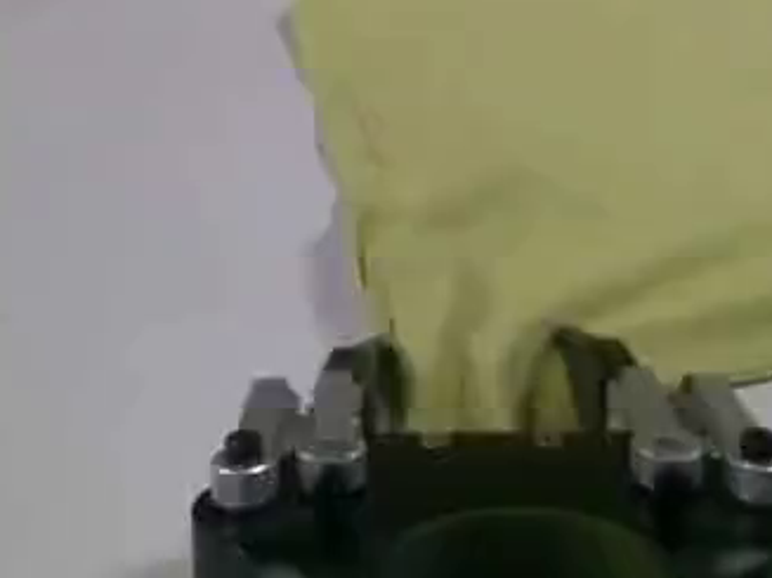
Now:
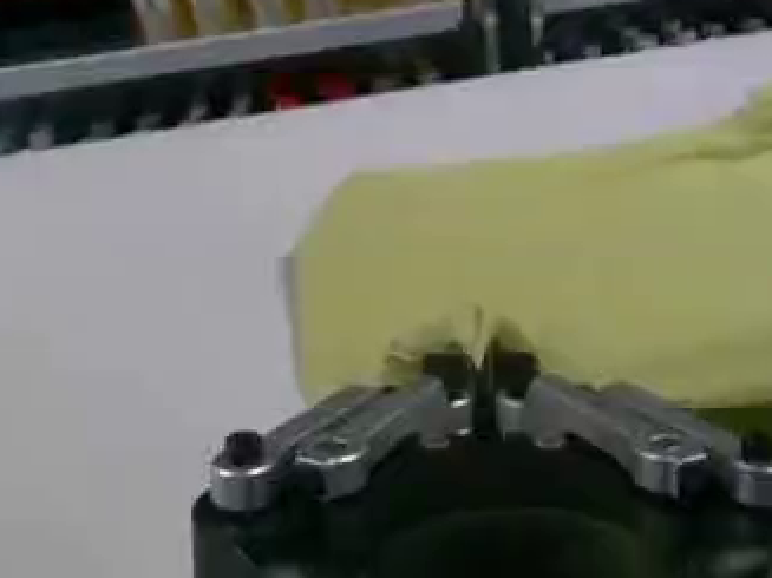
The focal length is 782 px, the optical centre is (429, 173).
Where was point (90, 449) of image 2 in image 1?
[70, 198]
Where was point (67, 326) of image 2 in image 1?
[46, 117]
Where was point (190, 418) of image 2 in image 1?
[156, 178]
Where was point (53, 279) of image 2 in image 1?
[31, 83]
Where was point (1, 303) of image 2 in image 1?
out of view
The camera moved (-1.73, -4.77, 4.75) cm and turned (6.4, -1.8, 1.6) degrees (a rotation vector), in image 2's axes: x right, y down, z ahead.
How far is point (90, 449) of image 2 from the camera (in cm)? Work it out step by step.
Same point in image 1: (70, 198)
Lens distortion: small
Corrected for the turn = (70, 198) rotated by (-6.4, 1.8, -1.6) degrees = (98, 295)
Parallax in y = 295 - 449 = -154 px
Pixels from centre = 295 - 173 = 122 px
Depth = (focal length * move down - pixels from centre * move ahead) / parallax = (782 * (-4.77) - 122 * 4.75) / (-154) = (-3730.14 - 579.5) / (-154) = -4309.64 / (-154) = 28.0 cm
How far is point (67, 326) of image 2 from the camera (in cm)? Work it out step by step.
Same point in image 1: (46, 117)
Lens distortion: small
Corrected for the turn = (46, 117) rotated by (-6.4, 1.8, -1.6) degrees = (76, 215)
Parallax in y = 215 - 326 = -111 px
Pixels from centre = 215 - 173 = 42 px
Depth = (focal length * move down - pixels from centre * move ahead) / parallax = (782 * (-4.77) - 42 * 4.75) / (-111) = (-3730.14 - 199.5) / (-111) = -3929.64 / (-111) = 35.4 cm
